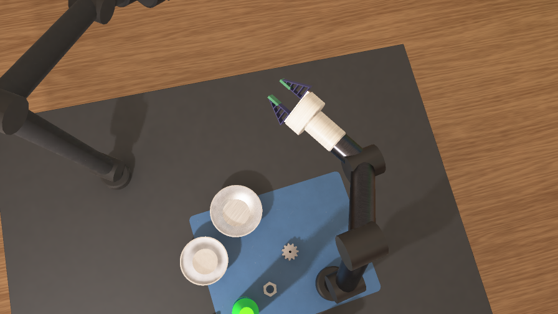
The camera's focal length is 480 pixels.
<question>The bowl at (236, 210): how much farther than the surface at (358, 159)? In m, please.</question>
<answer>0.28 metres.</answer>
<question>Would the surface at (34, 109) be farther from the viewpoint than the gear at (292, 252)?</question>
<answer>Yes.</answer>
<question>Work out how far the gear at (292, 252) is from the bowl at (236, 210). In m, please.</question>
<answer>0.18 metres.</answer>
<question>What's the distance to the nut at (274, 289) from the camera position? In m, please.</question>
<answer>1.22 metres.</answer>
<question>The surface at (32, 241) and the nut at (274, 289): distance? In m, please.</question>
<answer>0.62 metres.</answer>
